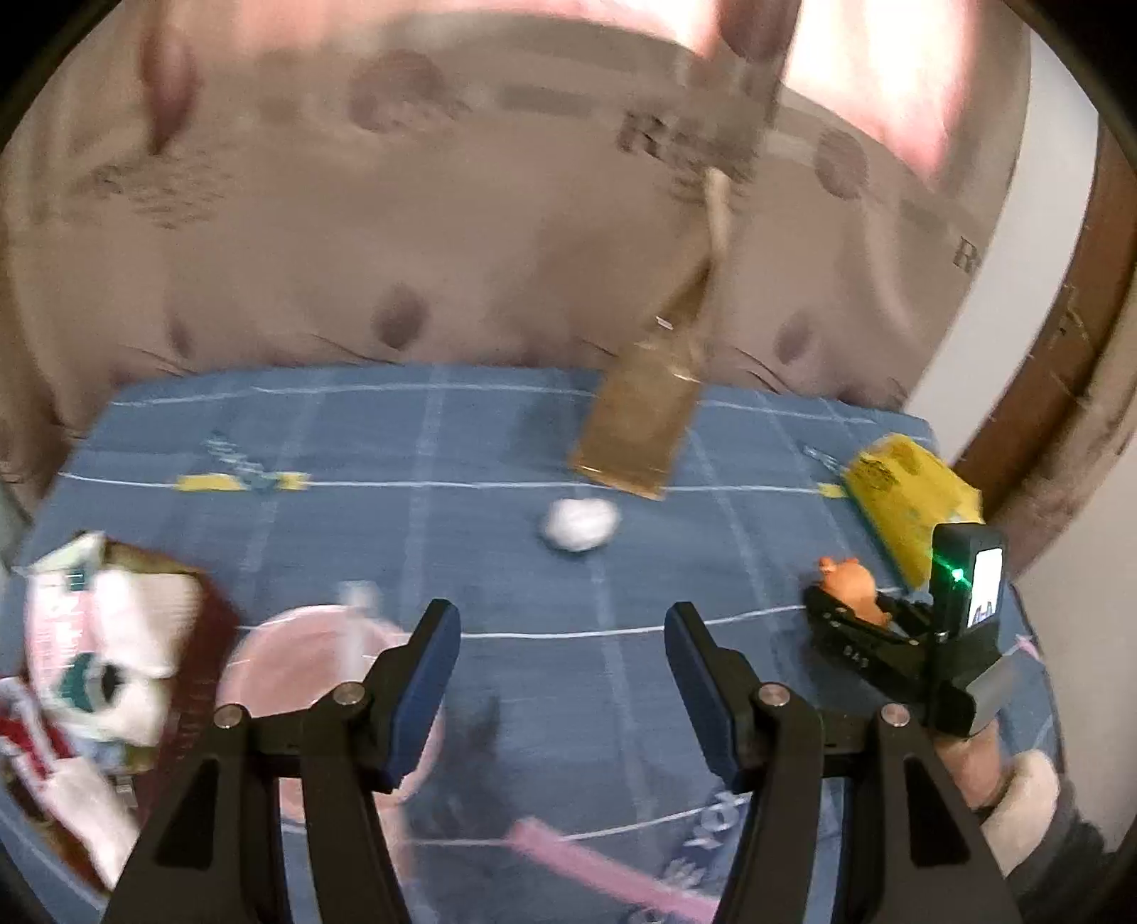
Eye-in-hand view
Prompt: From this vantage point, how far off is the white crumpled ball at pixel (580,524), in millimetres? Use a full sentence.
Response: The distance between the lens and the white crumpled ball at pixel (580,524) is 284 millimetres.

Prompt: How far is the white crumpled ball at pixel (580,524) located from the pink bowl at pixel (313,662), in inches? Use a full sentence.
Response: distance from the white crumpled ball at pixel (580,524) to the pink bowl at pixel (313,662) is roughly 7.1 inches

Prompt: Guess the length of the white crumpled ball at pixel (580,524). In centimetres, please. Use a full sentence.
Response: The longest side of the white crumpled ball at pixel (580,524) is approximately 5.2 centimetres.

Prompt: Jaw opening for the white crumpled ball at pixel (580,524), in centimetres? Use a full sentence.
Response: The white crumpled ball at pixel (580,524) is roughly 3.6 centimetres across.

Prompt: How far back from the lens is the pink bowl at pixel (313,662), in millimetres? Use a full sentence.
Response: The pink bowl at pixel (313,662) is at a depth of 174 millimetres.

